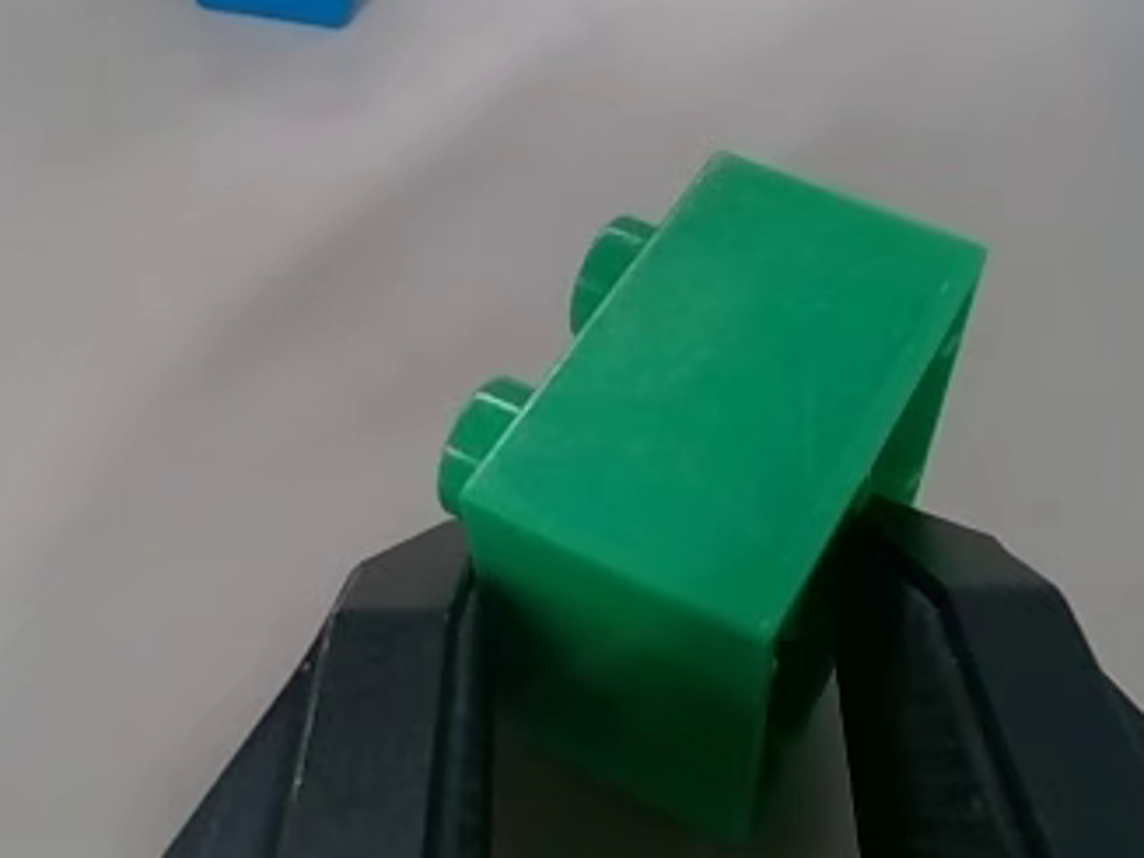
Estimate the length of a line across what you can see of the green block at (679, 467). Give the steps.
True size ~ 4.2 cm
Edge pixels: (545, 743), (817, 186)
Apparent size = sqrt((817 - 545)**2 + (743 - 186)**2) = 620 px
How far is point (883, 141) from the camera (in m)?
0.14
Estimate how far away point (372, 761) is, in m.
0.07
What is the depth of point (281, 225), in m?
0.13
